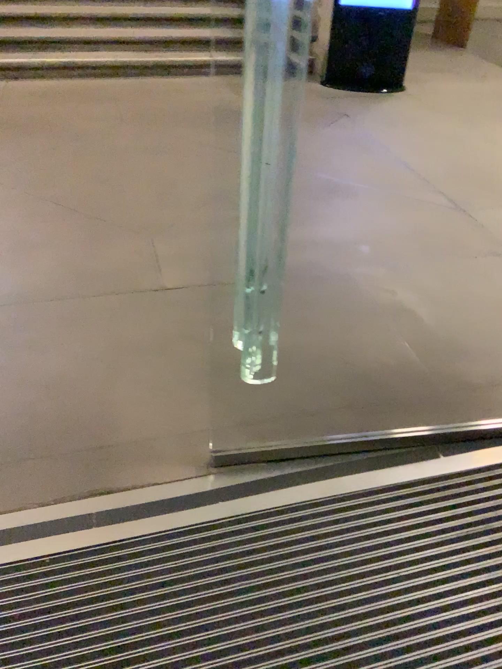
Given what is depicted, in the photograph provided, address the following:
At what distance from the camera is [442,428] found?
186 centimetres

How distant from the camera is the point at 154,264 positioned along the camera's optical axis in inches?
103

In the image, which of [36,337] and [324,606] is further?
[36,337]

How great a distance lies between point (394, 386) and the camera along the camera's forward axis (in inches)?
79.6

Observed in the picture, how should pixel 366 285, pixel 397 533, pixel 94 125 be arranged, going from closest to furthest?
pixel 397 533 → pixel 366 285 → pixel 94 125

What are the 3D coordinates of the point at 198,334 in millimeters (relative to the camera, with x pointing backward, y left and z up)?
(-2209, 205, -29)

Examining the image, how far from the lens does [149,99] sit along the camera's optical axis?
4.73 metres

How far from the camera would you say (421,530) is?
1.55 meters

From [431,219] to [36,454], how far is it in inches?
95.4

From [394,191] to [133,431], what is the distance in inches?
94.4

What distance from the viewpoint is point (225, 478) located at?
65.3 inches

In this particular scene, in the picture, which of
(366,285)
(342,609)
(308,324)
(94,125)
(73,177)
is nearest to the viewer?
(342,609)

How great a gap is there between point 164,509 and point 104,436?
0.34 metres

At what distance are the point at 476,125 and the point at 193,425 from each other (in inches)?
156

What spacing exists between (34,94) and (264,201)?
4395 mm

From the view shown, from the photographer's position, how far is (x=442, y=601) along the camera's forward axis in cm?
140

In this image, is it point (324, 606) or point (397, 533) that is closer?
point (324, 606)

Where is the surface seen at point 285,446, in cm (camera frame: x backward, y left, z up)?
(-175, -11, -38)

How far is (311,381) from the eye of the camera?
2014 mm

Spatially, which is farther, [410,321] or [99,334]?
[410,321]

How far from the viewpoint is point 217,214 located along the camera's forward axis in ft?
10.1

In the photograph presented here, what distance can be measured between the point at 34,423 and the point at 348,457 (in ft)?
3.32

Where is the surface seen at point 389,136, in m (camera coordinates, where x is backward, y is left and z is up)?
(-4.32, -1.09, 1.49)
